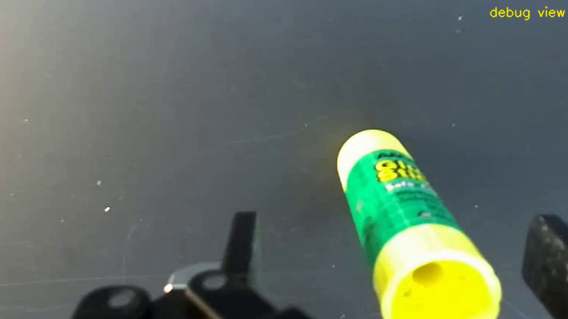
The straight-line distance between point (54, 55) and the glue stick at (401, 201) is 6.1 in.
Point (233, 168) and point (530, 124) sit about 5.3 in from each other.
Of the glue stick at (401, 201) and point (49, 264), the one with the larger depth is point (49, 264).
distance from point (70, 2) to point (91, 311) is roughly 6.2 in
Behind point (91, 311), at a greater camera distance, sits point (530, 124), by 5.4 in.
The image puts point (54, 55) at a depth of 9.0 in.
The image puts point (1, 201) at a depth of 9.8 in.
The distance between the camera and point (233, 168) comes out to 9.7 in.
